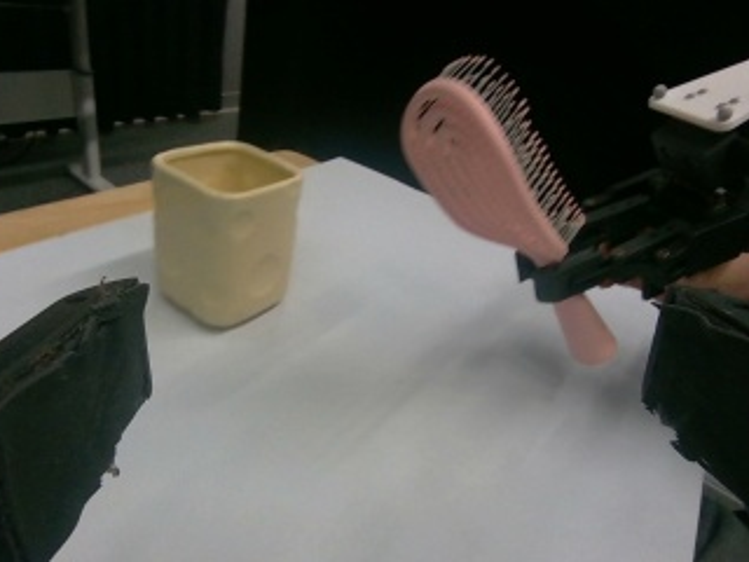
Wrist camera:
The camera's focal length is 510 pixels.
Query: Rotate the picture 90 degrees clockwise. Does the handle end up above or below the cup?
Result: below
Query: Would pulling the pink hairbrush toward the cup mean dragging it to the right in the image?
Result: no
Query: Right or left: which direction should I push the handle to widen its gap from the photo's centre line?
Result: right
